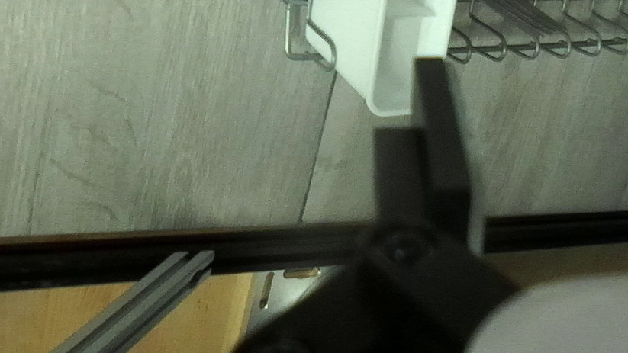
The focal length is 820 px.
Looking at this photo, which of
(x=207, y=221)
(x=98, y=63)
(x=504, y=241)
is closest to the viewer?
(x=98, y=63)

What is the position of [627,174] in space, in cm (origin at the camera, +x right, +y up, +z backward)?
(27.1, 0.2, -70.2)

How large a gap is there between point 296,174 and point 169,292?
0.116 metres

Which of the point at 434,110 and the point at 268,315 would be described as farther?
the point at 268,315

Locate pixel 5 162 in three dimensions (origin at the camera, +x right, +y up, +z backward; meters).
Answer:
(-0.174, 0.009, -0.476)

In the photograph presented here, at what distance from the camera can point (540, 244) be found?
677mm

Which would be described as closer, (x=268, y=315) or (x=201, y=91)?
(x=201, y=91)

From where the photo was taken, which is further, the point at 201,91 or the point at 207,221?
the point at 207,221

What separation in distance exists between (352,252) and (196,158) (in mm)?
157

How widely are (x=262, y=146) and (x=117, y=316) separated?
0.140 meters

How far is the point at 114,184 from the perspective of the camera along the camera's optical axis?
51.1 cm

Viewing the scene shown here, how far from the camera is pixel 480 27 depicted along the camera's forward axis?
559 millimetres

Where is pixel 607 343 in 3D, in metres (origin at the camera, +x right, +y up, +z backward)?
(0.027, -0.016, -0.078)

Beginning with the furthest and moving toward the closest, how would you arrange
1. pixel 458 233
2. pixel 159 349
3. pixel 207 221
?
1. pixel 159 349
2. pixel 207 221
3. pixel 458 233

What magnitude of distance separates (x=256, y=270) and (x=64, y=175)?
0.143m

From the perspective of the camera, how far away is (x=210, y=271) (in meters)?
0.543

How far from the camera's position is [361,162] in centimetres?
57.8

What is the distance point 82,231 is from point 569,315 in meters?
0.469

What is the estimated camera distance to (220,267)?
551 millimetres

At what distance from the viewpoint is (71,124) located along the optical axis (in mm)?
480

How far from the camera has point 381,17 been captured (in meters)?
0.401

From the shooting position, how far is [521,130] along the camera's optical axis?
62.6cm

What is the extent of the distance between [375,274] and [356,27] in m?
0.332
